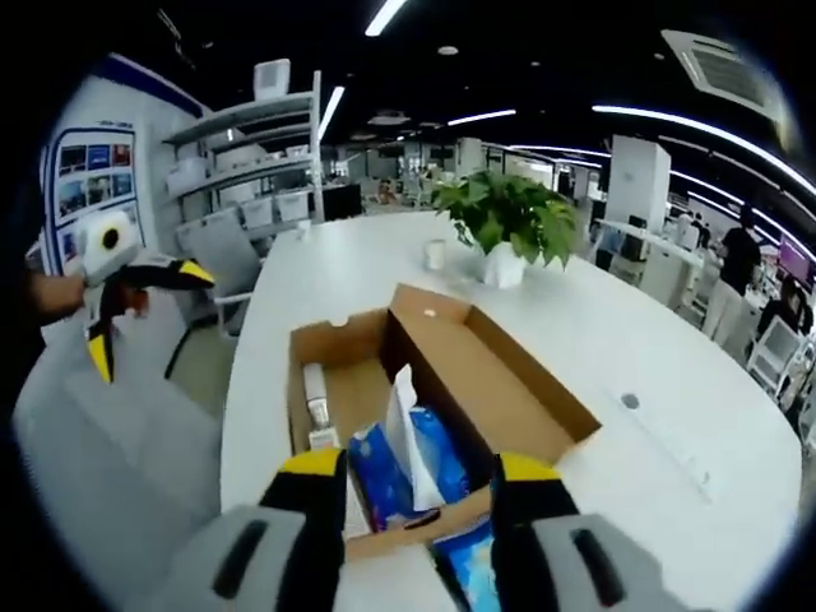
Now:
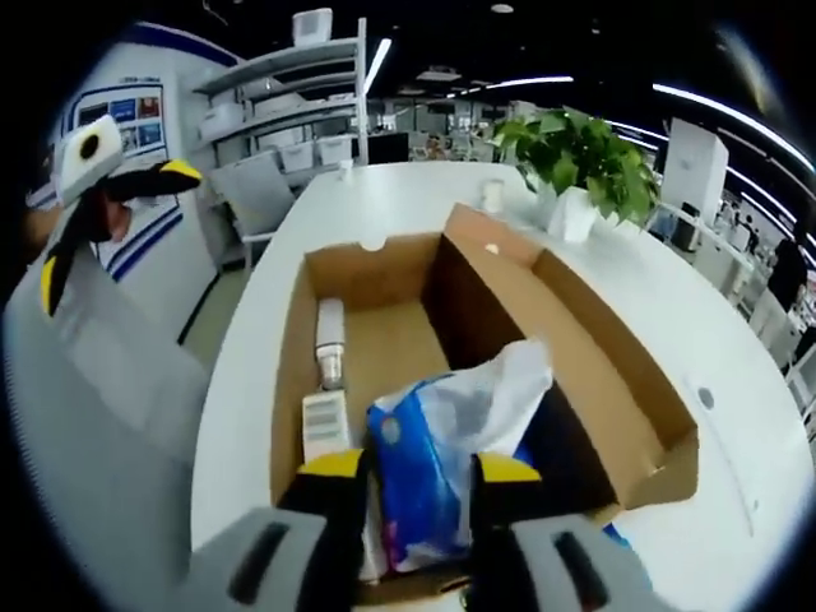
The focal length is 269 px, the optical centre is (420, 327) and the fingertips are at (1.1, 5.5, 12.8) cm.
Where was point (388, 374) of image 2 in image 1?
[359, 414]
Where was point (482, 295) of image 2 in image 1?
[419, 357]
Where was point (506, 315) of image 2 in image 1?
[434, 373]
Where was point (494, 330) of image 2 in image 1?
[429, 380]
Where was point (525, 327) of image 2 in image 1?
[446, 376]
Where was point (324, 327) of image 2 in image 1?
[310, 385]
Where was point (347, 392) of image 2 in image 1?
[335, 428]
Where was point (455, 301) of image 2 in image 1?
[405, 356]
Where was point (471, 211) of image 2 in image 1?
[410, 288]
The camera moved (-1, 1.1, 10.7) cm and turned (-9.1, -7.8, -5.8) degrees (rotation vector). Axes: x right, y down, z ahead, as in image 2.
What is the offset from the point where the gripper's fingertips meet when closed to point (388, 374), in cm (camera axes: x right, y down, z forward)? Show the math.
Match in image 1: (359, 414)
Lens distortion: too large to triangulate
Estimated depth ≈ 24.9 cm
Right of the camera = (x - centre x) · depth / focal length = (388 - 420) · 24.9 / 269 = -3.0 cm
Down from the camera = (y - centre y) · depth / focal length = (374 - 327) · 24.9 / 269 = 4.4 cm
Offset = (right, down, depth) - fingertips = (-3.0, 4.4, 24.9) - (1.1, 5.5, 12.8) = (-4.1, -1.1, 12.1) cm
If I closed now, would that point be between the fingertips? no
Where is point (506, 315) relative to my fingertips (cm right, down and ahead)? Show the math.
Match in image 1: (434, 373)
Lens distortion: too large to triangulate
Estimated depth ≈ 18.2 cm
Right of the camera ≈ 6.0 cm
Down from the camera ≈ -0.9 cm
Offset = (right, down, depth) - fingertips = (6.0, -0.9, 18.2) - (1.1, 5.5, 12.8) = (4.9, -6.4, 5.4) cm
If I closed now, would that point be between the fingertips? no
